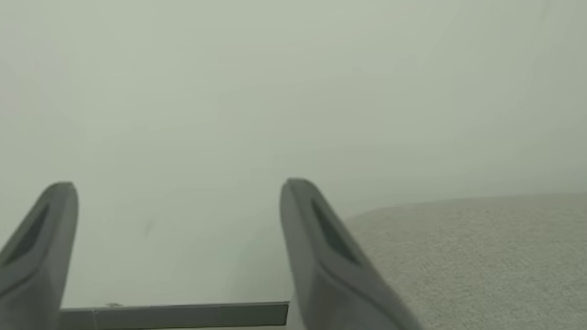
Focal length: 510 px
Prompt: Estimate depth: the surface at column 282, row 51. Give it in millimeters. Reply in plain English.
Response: 715 mm, roughly.

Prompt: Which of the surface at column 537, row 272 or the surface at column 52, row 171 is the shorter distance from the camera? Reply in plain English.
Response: The surface at column 537, row 272 is nearer.

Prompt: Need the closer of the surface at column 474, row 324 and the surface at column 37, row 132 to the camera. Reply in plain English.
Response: Should be the surface at column 474, row 324.

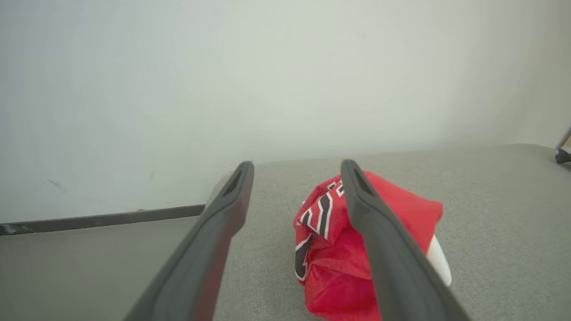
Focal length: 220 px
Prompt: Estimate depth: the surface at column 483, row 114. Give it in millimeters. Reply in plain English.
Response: 826 mm, roughly.

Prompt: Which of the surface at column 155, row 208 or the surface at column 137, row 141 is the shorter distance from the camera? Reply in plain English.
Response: The surface at column 137, row 141 is nearer.

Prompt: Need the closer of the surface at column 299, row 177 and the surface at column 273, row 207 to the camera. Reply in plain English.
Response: Should be the surface at column 273, row 207.

